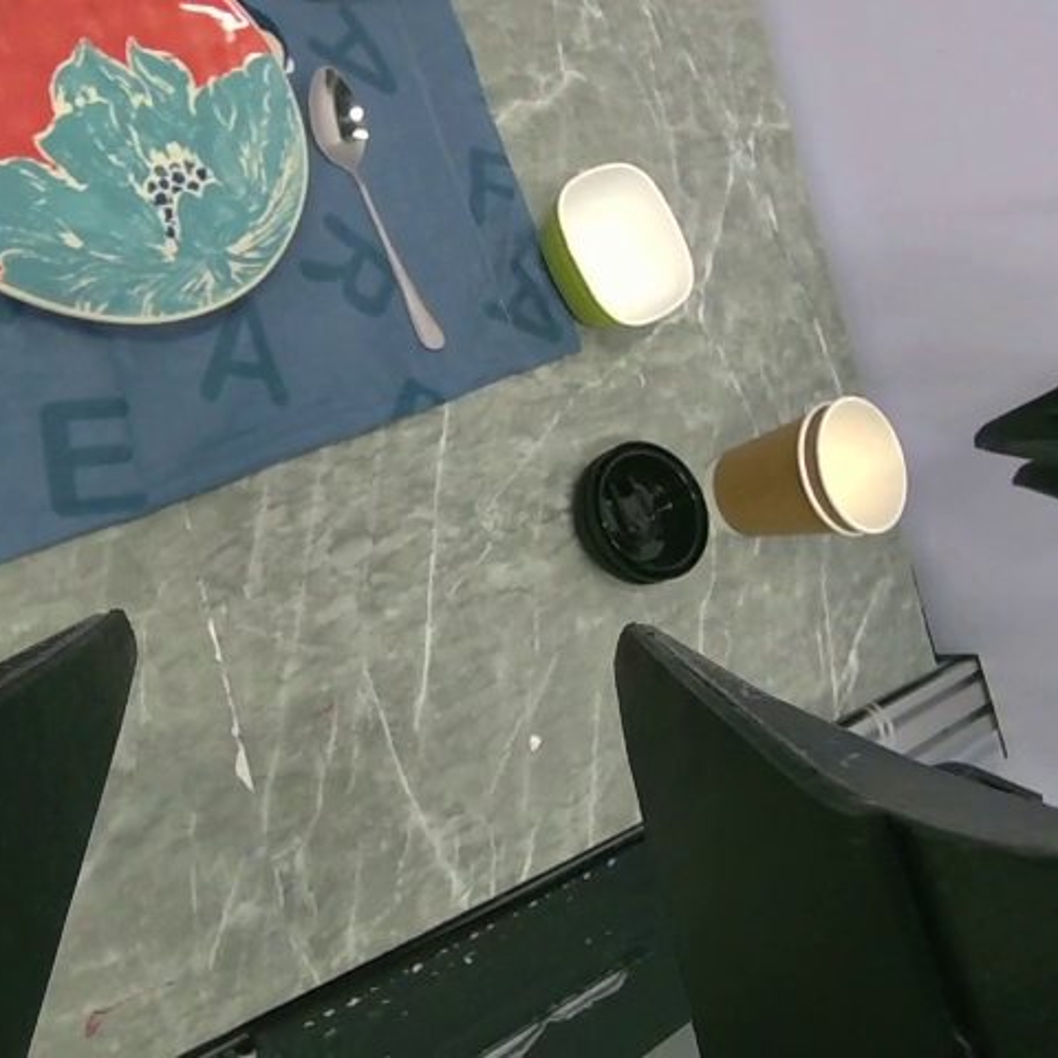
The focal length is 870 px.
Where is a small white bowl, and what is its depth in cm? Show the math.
Pixel: (616, 225)
Endpoints: (578, 175), (651, 321)
Apparent size = √((651 - 578)² + (321 - 175)²) = 163 px
True size ≈ 10.2 cm
Distance = focal length × true size / apparent size = 870 × 10.2 / 163 = 54.4 cm
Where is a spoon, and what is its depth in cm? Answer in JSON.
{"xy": [336, 120], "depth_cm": 49.3}
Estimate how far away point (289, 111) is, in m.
0.47
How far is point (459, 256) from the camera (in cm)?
53.6
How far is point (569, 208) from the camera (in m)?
0.53
